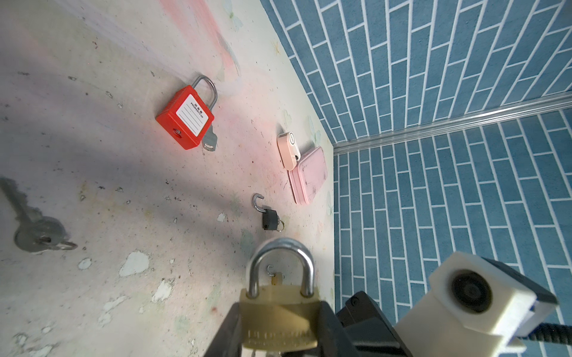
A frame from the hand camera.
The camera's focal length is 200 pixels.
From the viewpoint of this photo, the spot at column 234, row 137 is 0.28m away.
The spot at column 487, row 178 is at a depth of 0.60m.
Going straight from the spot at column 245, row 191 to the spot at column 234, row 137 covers 0.07m.
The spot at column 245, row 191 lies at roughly 0.30m from the camera.
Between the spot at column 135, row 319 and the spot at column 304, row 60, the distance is 0.59m.
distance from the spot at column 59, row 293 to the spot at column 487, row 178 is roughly 0.91m
